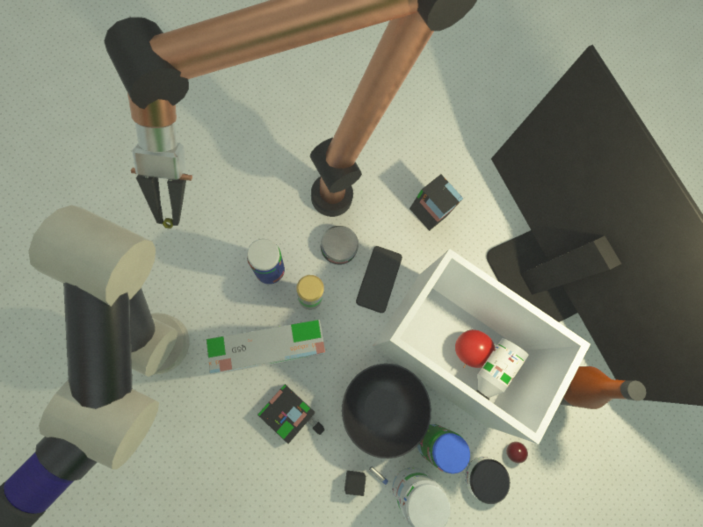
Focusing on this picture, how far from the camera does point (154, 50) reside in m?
0.525

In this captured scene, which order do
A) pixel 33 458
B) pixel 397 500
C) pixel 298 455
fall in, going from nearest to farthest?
pixel 33 458 → pixel 397 500 → pixel 298 455

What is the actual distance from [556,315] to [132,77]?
942 millimetres

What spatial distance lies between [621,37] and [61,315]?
5.208ft

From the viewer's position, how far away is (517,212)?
3.477 feet

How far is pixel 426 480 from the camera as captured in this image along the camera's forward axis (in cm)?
79.1

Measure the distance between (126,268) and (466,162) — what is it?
2.706ft

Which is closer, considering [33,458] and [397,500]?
[33,458]

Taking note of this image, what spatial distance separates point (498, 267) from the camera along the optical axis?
101.2 cm

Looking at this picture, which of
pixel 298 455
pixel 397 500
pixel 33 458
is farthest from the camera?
pixel 298 455

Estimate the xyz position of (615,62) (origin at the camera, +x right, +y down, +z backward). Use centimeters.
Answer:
(72.9, -55.4, -119.4)

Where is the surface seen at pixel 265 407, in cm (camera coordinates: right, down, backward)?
(-17.3, 29.2, -87.5)

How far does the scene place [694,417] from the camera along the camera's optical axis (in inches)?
38.66

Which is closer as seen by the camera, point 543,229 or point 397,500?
point 397,500

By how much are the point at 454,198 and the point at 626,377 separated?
1.615 ft

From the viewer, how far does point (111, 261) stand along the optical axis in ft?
1.662

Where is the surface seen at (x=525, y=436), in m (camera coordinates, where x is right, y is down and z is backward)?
(0.297, 0.296, -0.737)

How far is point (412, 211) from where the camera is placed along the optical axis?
3.375 feet

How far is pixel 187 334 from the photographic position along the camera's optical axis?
2.986ft

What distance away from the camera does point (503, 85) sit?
3.748 ft

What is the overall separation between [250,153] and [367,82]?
474mm

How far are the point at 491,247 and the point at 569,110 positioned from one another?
0.383 meters

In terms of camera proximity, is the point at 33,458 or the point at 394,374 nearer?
the point at 33,458
